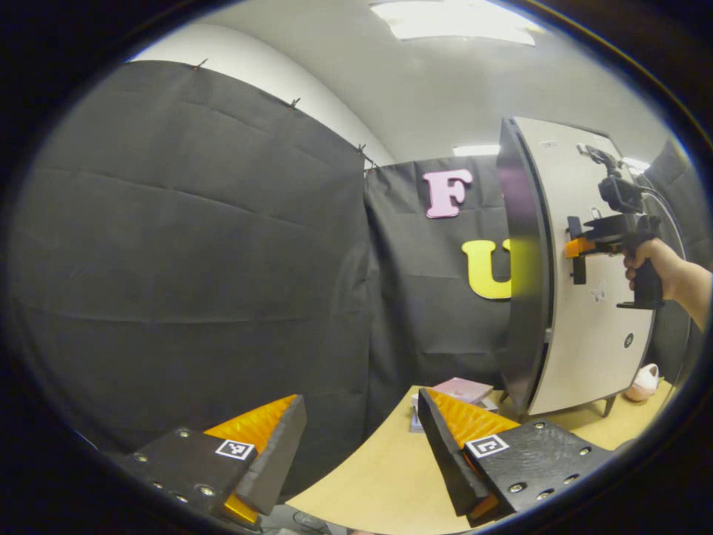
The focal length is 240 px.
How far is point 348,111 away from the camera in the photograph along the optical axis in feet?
7.22

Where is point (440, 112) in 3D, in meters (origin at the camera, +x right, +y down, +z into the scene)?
(1.021, -2.138, 2.168)

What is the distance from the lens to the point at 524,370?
1.462 feet

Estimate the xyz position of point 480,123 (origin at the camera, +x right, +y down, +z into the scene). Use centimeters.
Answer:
(158.6, -209.1, 219.3)

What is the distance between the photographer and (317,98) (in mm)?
1694

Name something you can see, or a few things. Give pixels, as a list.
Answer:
- door (586, 327)
- smooth wooden table (385, 475)

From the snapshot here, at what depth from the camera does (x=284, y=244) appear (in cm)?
87.0

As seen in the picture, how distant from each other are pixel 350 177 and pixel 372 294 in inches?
31.03

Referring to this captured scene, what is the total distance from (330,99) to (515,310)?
2629 millimetres

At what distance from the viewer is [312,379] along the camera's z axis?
0.90 metres

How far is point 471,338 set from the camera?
1018mm

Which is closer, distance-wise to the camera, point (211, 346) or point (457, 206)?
point (211, 346)

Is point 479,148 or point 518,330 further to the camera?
point 479,148

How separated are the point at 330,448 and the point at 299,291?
0.94m

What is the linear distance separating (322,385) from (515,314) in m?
0.86

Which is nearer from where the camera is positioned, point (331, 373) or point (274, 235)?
point (274, 235)

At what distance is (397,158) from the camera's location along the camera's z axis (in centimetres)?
340.8

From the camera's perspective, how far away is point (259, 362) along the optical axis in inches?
27.84
